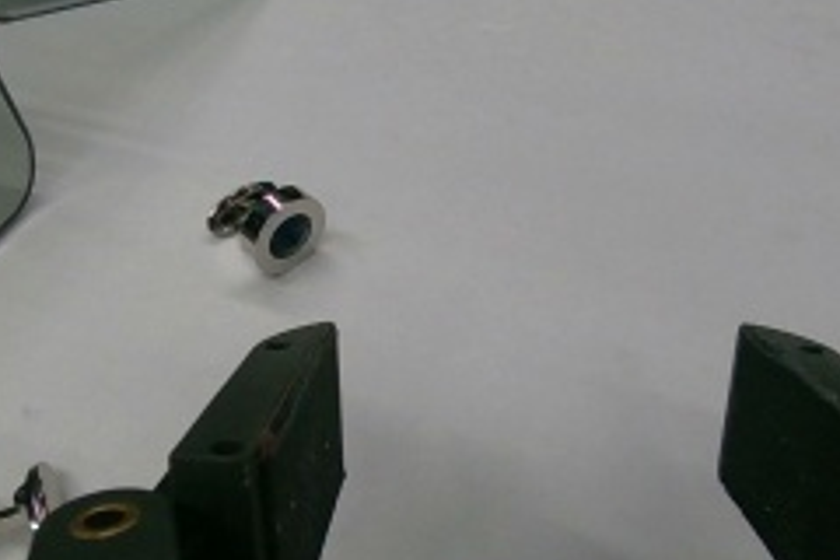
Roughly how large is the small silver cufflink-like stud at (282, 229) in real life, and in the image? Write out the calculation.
Actual size ≈ 2.1 cm
Edge pixels: (235, 193), (310, 251)
Size in the image = √((310 - 235)² + (251 - 193)²) = 95 px
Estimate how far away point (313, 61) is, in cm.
21.2
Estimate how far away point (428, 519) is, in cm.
12.5
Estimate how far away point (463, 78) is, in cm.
20.4
